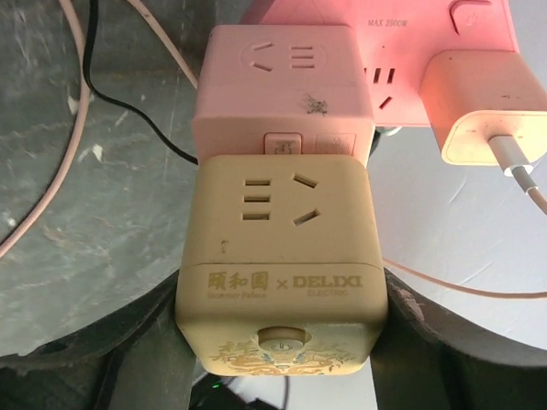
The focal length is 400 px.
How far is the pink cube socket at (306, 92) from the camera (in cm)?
12.6
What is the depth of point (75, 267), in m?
0.195
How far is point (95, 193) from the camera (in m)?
0.179
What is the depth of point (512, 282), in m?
0.678
